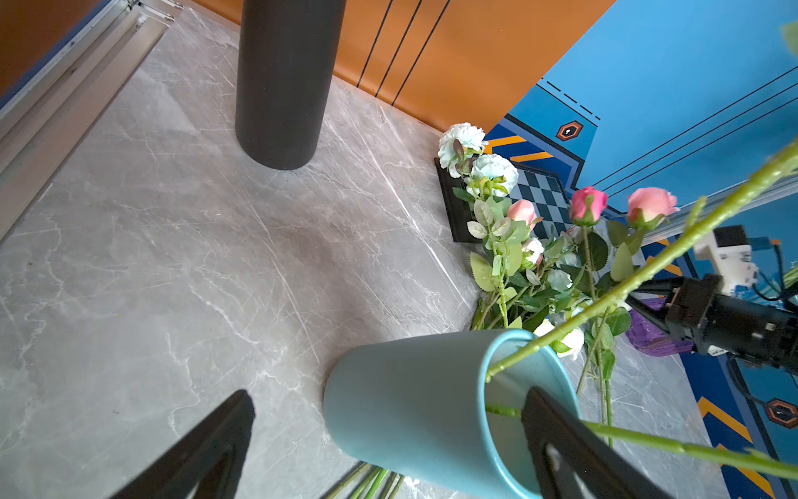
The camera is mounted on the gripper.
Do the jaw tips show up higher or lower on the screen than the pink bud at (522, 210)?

Lower.

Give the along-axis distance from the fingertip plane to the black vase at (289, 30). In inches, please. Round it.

Approx. 9 in.

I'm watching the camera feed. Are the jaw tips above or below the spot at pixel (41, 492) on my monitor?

Above.

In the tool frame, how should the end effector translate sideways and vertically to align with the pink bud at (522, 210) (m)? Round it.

Right: 0.20 m, down: 0.06 m.

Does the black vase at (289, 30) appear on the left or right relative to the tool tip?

Left.

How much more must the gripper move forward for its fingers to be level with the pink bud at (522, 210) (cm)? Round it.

Approx. 34 cm.

